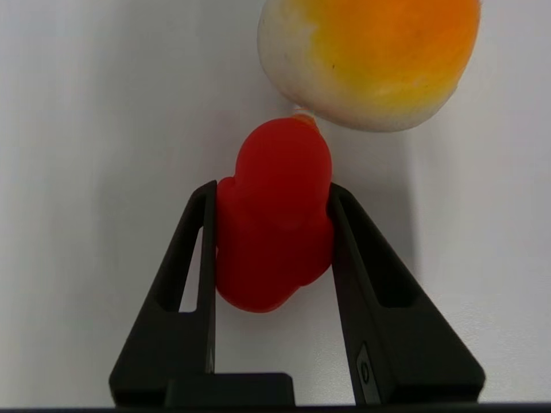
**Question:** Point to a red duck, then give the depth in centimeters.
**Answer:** (x=274, y=212), 9 cm

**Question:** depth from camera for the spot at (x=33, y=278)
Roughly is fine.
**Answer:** Judging by eye, the spot at (x=33, y=278) is 13 cm from the camera.

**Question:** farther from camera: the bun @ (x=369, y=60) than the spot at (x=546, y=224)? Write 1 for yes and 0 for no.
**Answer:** 0

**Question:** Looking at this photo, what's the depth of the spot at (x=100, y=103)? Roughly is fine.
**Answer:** Relative to the camera, the spot at (x=100, y=103) sits at a depth of 14 cm.

